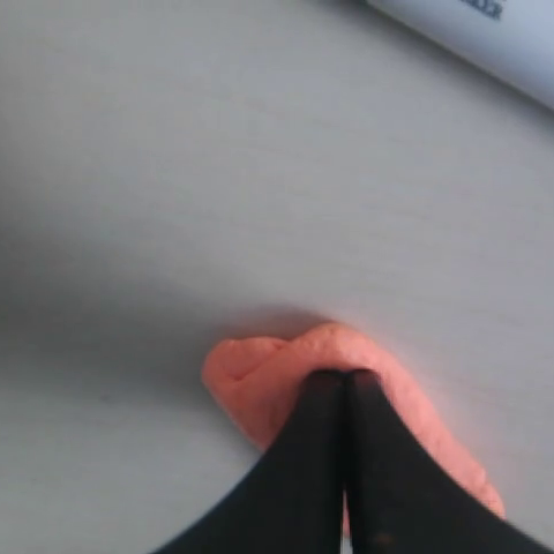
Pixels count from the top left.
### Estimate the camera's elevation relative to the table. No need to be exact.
9 cm

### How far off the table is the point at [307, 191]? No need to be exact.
0 cm

